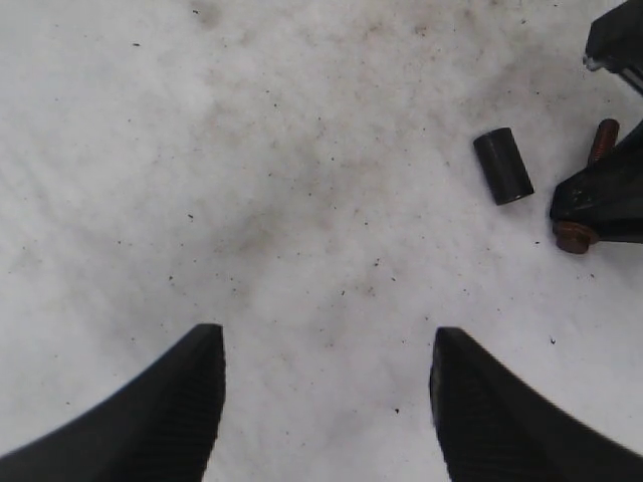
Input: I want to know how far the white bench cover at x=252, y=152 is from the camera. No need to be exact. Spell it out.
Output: twenty-two centimetres
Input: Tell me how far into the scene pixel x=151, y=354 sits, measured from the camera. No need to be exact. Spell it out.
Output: twenty centimetres
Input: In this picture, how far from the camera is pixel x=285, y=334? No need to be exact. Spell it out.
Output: twenty-one centimetres
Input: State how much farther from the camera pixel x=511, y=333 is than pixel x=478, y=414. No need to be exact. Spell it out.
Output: fourteen centimetres
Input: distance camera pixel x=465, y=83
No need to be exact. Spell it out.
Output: twenty-five centimetres
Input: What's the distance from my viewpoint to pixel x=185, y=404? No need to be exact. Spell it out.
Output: nine centimetres
